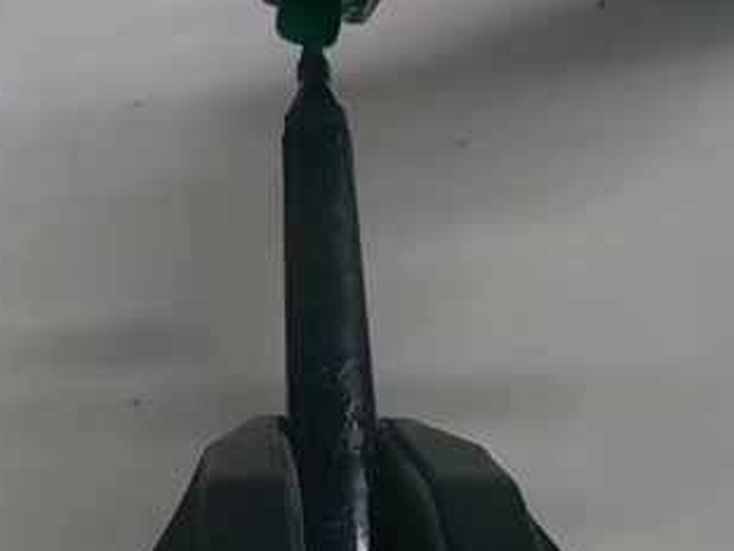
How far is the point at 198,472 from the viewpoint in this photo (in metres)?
0.08

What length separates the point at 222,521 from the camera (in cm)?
7.0

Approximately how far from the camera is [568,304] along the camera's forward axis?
0.733ft

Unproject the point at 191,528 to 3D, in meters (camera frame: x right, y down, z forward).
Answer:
(-0.014, 0.021, 0.073)

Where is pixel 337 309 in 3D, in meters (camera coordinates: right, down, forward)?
(-0.003, 0.004, 0.103)

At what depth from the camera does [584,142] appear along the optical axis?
25.4 cm

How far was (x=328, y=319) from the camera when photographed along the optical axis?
0.10 meters

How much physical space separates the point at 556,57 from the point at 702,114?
4.3 centimetres

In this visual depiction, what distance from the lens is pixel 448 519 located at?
7.2 centimetres

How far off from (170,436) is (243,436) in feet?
0.44

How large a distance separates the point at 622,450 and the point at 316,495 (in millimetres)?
127

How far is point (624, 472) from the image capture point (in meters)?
0.20

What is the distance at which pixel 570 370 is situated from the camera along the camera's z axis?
0.697 feet

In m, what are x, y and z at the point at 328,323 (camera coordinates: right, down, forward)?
(-0.004, 0.005, 0.102)

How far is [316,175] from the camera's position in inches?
4.48
